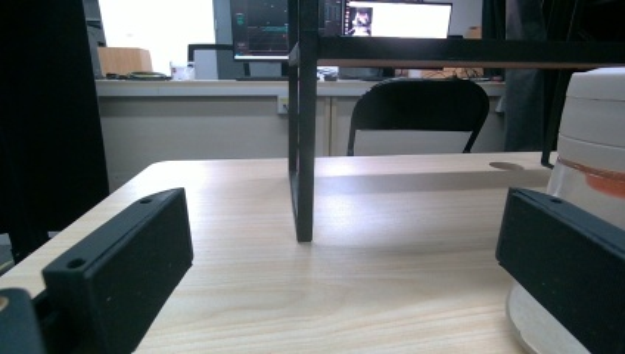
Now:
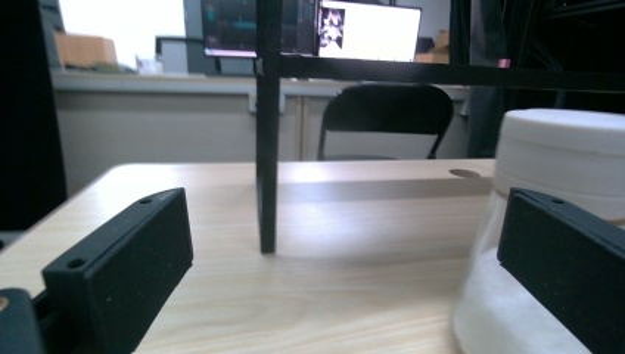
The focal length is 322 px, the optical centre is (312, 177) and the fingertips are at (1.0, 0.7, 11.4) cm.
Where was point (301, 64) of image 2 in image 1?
[338, 44]
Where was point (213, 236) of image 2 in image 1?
[247, 225]
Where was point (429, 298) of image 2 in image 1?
[478, 288]
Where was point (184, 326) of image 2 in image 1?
[224, 309]
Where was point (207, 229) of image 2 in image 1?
[241, 219]
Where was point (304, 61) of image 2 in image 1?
[341, 41]
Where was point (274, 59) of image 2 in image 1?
[311, 40]
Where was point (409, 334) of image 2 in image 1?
[459, 323]
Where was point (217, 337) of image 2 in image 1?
[255, 320]
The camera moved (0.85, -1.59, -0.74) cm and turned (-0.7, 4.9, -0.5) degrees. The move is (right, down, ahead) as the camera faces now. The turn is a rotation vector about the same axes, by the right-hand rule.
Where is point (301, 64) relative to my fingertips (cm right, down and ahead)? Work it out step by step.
In image 1: (338, 44)
Lens distortion: small
With the camera's turn undone = (338, 44) rotated by (0.7, -4.9, 0.5) degrees = (312, 40)
Disparity in y = 40 − 64 = -24 px
Pixels from centre = 40 − 177 = -137 px
Depth = (focal length × move down − pixels from centre × move ahead) / disparity = (322 × (-1.59) − (-137) × (-0.74)) / (-24) = (-511.98 − 101.38) / (-24) = -613.36 / (-24) = 25.6 cm
Right of the camera = (x − centre x) × depth / focal length = (301 − 312) × 25.6 / 322 = -0.9 cm
Down from the camera = (y − centre y) × depth / focal length = (64 − 177) × 25.6 / 322 = -9.0 cm
From the fingertips = (right, down, depth) − fingertips = (-0.9, -9.0, 25.6) − (1.0, 0.7, 11.4) = (-1.9, -9.7, 14.2) cm
Is that point where the fingertips would close? no
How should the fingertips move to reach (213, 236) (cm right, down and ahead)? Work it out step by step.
In image 1: (247, 225)
Lens distortion: small
With the camera's turn undone = (247, 225) rotated by (0.7, -4.9, 0.5) degrees = (217, 221)
Disparity in y = 221 − 236 = -15 px
Pixels from centre = 221 − 177 = 44 px
Depth = (focal length × move down − pixels from centre × move ahead) / disparity = (322 × (-1.59) − 44 × (-0.74)) / (-15) = (-511.98 − (-32.56)) / (-15) = -479.42 / (-15) = 32.0 cm
Right of the camera = (x − centre x) × depth / focal length = (213 − 312) × 32.0 / 322 = -9.8 cm
Down from the camera = (y − centre y) × depth / focal length = (236 − 177) × 32.0 / 322 = 5.9 cm
From the fingertips = (right, down, depth) − fingertips = (-9.8, 5.9, 32.0) − (1.0, 0.7, 11.4) = (-10.8, 5.2, 20.6) cm
Is that point where the fingertips would close? no
